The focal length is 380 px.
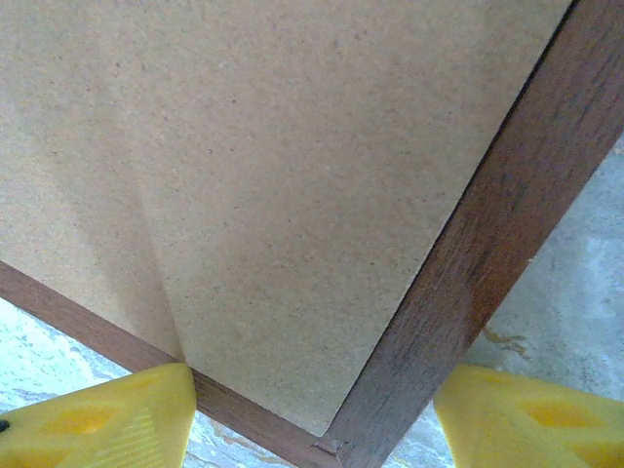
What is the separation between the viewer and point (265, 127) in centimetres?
7.4

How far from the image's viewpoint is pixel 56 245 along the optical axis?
103mm

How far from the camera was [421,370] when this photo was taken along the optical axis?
8.4cm

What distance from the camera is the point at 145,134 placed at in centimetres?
8.3

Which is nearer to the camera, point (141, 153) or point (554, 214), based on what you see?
point (554, 214)

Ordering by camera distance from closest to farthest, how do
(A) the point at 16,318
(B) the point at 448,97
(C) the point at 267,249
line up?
1. (B) the point at 448,97
2. (C) the point at 267,249
3. (A) the point at 16,318

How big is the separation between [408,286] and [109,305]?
8.1 cm

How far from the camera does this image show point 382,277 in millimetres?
78

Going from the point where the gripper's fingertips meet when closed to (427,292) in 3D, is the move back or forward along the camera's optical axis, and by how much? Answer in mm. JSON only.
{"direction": "back", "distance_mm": 17}

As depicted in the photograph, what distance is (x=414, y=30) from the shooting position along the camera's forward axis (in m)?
0.061

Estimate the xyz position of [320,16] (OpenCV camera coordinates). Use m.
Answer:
(0.001, -0.036, 0.063)

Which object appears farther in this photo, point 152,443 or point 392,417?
point 392,417

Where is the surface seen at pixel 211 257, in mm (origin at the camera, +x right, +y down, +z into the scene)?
(-24, 5, 89)

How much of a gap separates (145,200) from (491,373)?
8.6 centimetres

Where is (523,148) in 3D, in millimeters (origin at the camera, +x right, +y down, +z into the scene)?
(35, -14, 62)

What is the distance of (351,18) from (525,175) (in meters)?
0.039

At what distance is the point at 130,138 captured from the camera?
0.276 feet

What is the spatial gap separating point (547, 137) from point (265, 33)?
0.167 ft

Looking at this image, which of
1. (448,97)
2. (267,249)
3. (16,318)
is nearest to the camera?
(448,97)

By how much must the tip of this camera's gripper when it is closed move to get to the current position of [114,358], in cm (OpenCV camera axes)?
(-6.0, 0.2, 1.9)

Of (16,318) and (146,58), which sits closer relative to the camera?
(146,58)

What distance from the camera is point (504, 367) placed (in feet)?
0.280

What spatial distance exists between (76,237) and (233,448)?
0.257 feet

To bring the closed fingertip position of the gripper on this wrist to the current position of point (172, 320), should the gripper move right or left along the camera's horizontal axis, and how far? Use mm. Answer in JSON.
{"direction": "left", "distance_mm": 38}

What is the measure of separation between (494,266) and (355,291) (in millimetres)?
28

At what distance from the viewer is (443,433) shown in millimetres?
94

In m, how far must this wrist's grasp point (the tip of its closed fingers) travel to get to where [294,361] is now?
0.007
